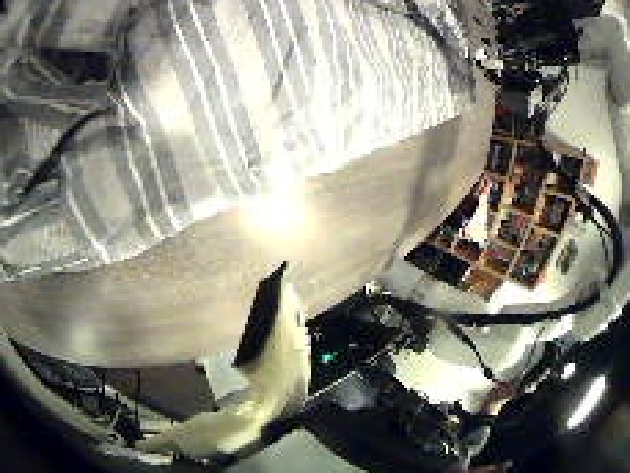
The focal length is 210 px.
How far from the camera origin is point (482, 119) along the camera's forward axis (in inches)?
18.92

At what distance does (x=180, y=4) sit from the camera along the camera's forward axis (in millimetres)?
51

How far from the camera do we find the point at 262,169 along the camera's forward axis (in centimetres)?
14.0

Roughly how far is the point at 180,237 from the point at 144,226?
6.7cm

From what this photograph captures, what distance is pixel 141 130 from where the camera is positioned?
0.275 feet

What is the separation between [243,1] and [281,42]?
4.0 cm

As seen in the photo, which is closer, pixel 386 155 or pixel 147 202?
pixel 147 202

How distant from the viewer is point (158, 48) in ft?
0.207

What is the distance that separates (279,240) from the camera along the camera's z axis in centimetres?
23.2

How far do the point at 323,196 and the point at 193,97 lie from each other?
0.550 ft

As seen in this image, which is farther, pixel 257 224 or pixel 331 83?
pixel 257 224

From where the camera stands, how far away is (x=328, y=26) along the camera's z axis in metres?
0.109

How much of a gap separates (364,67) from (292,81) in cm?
9.3

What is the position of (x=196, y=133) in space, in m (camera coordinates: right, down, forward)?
(-0.074, -0.058, 0.105)

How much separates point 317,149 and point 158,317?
0.810 feet

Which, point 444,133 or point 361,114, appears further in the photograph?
point 444,133

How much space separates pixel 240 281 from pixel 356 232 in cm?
16.8

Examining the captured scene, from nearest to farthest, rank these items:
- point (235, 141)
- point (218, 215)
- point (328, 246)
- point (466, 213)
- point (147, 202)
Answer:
point (147, 202) < point (235, 141) < point (218, 215) < point (328, 246) < point (466, 213)

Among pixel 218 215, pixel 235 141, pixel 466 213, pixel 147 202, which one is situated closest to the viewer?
pixel 147 202

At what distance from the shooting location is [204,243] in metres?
0.184

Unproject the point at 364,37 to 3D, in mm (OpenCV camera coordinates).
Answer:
(53, -188, 137)

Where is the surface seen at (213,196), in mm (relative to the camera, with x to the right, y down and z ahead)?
(-64, -21, 122)

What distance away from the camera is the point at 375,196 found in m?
0.293
